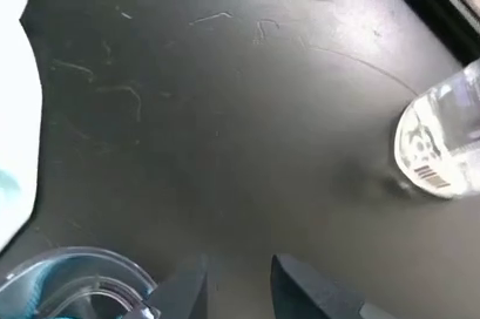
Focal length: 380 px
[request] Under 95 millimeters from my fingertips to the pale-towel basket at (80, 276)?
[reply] no
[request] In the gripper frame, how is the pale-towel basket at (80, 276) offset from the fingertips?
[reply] left 87 millimeters, down 58 millimeters, forward 97 millimeters
